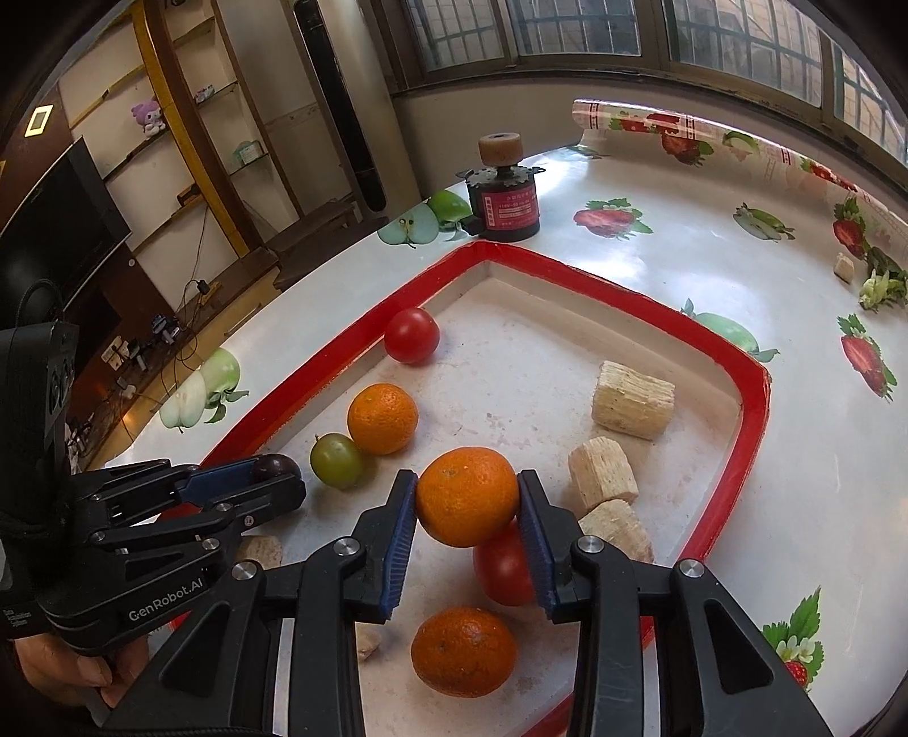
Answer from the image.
true distance the green fruit at (335,459) to the red tomato at (411,334)	8 cm
closer to camera (the red tomato at (411,334) vs the green fruit at (335,459))	The green fruit
the large round orange at (468,497) real width	3 cm
the red tomato at (411,334) width	3 cm
